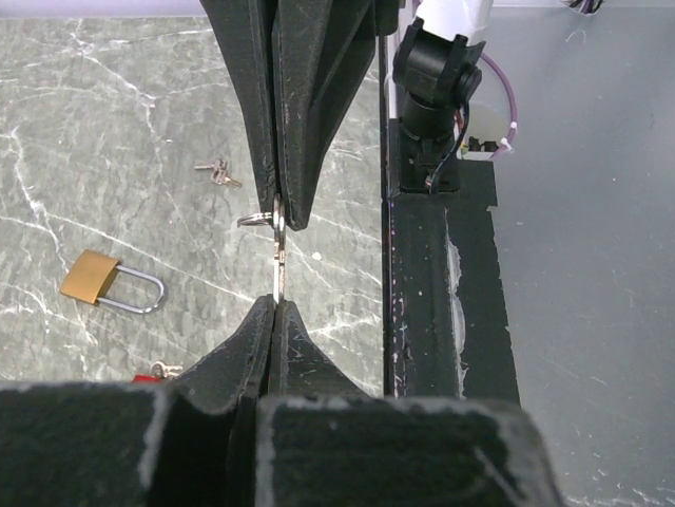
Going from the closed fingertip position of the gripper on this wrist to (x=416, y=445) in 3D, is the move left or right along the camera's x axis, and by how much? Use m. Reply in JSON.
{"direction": "right", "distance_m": 0.025}

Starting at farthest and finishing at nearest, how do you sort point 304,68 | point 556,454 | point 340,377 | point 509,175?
point 509,175, point 556,454, point 304,68, point 340,377

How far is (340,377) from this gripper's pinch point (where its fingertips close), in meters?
0.066

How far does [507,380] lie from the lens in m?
0.452

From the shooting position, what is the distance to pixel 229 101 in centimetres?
62.7

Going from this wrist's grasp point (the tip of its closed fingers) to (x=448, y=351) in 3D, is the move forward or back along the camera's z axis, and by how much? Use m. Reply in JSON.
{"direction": "forward", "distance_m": 0.318}

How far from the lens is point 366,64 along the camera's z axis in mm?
174

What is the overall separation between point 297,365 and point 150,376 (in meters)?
0.413

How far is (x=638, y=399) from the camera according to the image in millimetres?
449

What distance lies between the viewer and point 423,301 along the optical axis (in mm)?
492

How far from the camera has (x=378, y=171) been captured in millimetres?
573

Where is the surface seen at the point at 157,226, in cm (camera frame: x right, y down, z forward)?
(-21.7, -3.2, 53.0)

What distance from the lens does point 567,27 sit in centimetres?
69.8

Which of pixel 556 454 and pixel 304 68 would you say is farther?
pixel 556 454

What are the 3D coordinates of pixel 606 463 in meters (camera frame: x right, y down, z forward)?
(0.238, 0.186, 0.421)

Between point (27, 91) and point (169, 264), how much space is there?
15.32 inches

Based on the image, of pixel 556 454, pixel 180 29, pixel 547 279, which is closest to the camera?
pixel 556 454

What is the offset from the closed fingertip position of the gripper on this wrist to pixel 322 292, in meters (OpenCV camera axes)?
(0.001, 0.023, 0.348)

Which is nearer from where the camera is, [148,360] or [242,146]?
[148,360]

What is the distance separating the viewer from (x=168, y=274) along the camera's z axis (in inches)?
19.77

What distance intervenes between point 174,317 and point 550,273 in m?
0.407

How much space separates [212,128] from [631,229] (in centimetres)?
52.2

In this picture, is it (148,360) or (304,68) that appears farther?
(148,360)

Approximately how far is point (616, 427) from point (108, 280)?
1.736 ft

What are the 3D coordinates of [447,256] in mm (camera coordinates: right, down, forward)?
(120, 3, 516)

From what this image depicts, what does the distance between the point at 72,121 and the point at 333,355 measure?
1.605 ft

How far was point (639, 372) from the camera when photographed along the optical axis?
1.512ft
